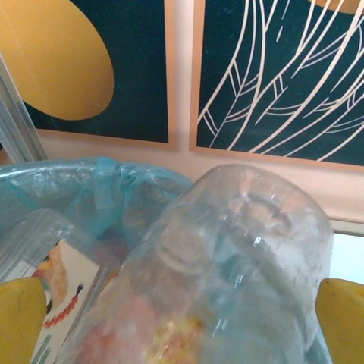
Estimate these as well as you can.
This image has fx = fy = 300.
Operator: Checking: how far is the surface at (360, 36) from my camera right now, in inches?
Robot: Approx. 11.8 in.
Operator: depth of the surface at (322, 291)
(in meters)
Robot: Approx. 0.091 m.
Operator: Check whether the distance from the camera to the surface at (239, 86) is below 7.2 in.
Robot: No.
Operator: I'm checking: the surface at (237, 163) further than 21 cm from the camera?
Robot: Yes.
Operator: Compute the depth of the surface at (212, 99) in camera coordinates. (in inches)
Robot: Approx. 15.0 in.
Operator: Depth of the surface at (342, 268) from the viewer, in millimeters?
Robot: Approx. 444 mm.
